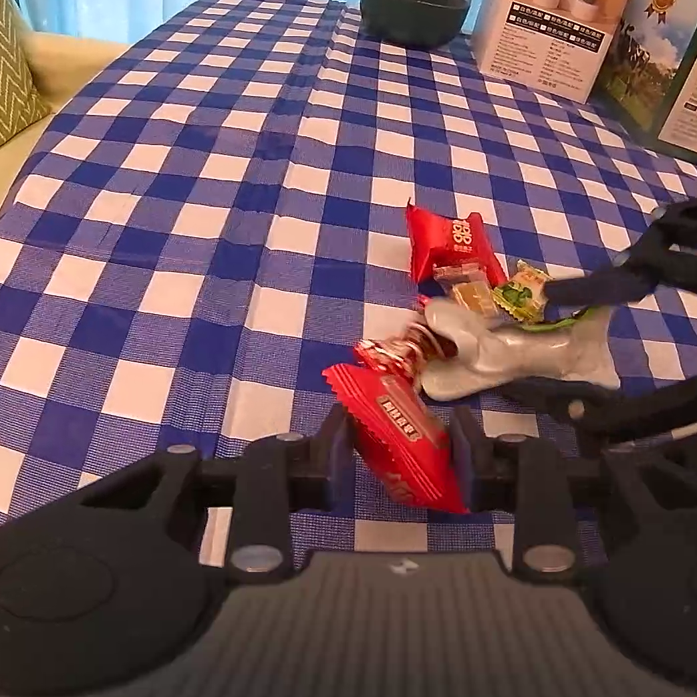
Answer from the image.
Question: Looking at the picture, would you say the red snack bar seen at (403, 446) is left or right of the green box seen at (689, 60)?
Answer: Left.

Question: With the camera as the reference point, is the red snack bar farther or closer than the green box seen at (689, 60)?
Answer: Closer.

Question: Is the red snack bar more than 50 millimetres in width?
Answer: No.

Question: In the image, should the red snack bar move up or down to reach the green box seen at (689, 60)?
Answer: Up.

